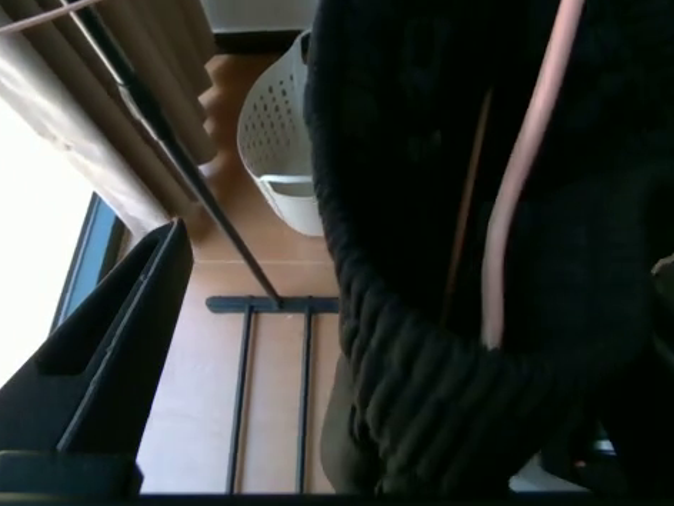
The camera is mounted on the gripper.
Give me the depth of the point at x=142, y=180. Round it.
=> It's roughly 111 centimetres from the lens.
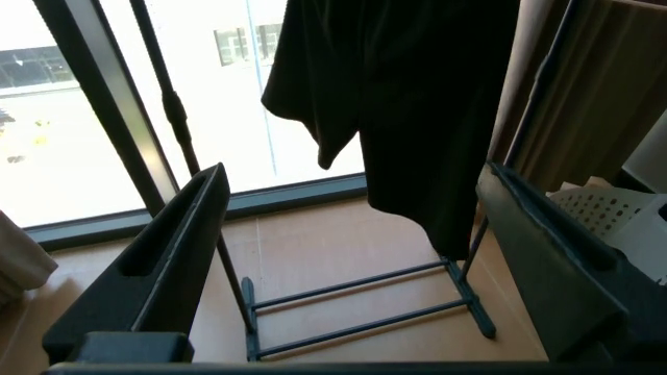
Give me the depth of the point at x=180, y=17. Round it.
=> It's roughly 106 centimetres from the lens.
